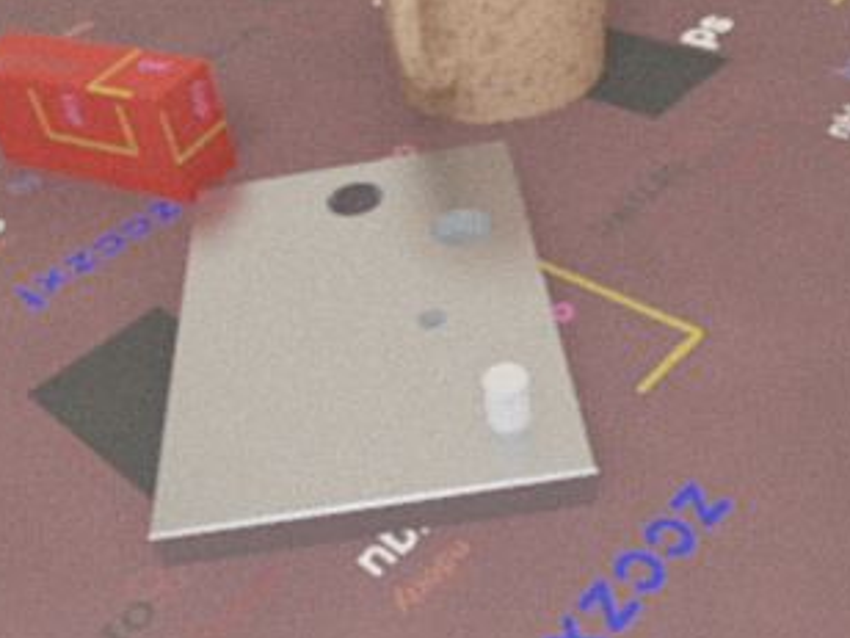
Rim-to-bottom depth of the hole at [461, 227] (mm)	9
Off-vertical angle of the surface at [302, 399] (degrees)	90
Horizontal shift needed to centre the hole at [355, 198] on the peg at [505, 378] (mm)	119
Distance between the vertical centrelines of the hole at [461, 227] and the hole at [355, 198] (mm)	43
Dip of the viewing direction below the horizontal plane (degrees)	40
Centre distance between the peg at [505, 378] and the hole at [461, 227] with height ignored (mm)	87
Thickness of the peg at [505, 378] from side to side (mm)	11
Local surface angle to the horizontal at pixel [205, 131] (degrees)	90
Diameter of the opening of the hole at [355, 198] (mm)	21
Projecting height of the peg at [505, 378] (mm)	14
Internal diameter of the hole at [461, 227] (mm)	19
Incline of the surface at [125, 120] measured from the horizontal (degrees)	90
